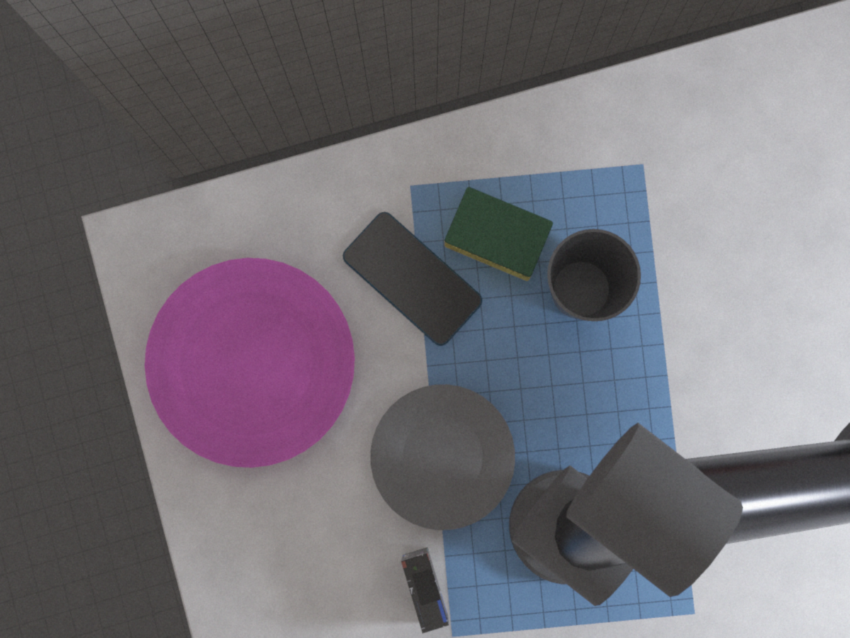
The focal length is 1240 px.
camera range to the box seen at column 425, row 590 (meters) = 1.19
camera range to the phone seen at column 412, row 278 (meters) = 1.30
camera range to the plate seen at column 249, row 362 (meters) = 1.29
